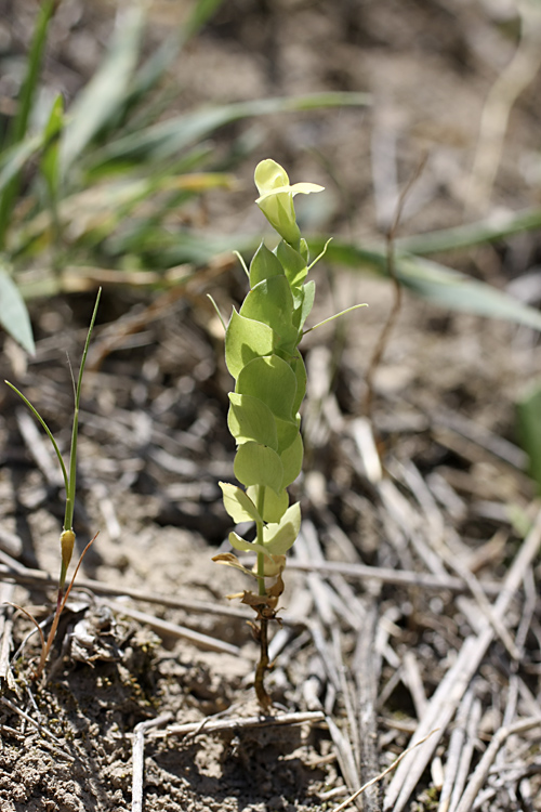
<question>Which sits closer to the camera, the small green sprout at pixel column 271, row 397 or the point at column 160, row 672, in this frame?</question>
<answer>Going with the small green sprout at pixel column 271, row 397.</answer>
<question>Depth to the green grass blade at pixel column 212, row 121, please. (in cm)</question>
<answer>The depth is 29.0cm.</answer>
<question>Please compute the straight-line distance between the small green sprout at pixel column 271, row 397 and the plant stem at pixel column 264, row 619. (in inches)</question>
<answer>Roughly 1.7in in a straight line.</answer>
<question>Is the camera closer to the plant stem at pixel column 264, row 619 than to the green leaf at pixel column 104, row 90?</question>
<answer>yep</answer>
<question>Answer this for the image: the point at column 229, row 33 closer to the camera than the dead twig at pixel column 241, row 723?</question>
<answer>nope</answer>
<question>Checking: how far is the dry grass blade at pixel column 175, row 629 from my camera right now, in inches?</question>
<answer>About 8.3in from the camera.</answer>
